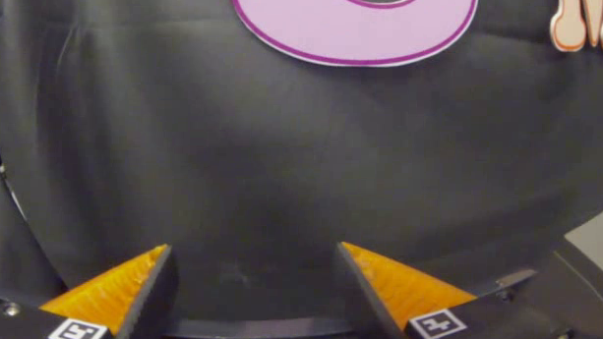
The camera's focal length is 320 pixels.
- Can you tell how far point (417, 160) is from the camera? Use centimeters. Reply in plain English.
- From where the picture was taken, point (417, 160) is about 36.0 centimeters away.
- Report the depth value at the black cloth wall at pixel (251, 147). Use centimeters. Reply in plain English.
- In camera coordinates, the black cloth wall at pixel (251, 147) has a depth of 33.1 centimeters.
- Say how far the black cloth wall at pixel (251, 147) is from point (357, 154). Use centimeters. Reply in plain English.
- The straight-line distance between the black cloth wall at pixel (251, 147) and point (357, 154) is 11.5 centimeters.
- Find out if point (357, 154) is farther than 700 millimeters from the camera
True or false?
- false
